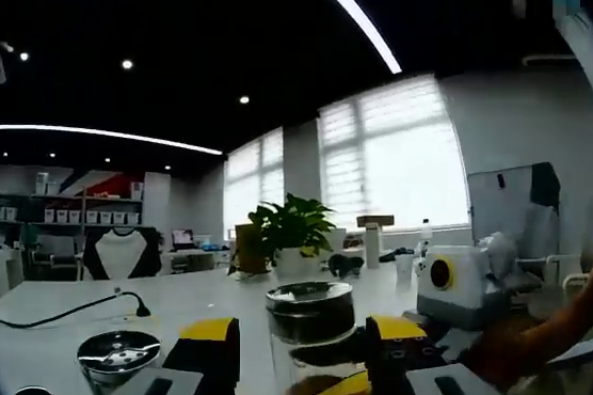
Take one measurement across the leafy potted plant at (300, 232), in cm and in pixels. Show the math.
Actual span: about 32.8 cm
Endpoints: (261, 246), (331, 223)
Span in the image = sqrt((331 - 261)^2 + (246 - 223)^2) = 74 px
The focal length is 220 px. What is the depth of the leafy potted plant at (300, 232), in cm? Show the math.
Depth = focal length * actual span / span in the image = 220 * 32.8 / 74 = 97.5 cm
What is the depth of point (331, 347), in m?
0.106
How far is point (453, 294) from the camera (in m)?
0.132
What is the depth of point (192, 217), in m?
5.040
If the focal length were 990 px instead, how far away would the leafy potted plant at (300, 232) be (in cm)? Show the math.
Depth = focal length * actual span / span in the image = 990 * 32.8 / 74 = 438.8 cm
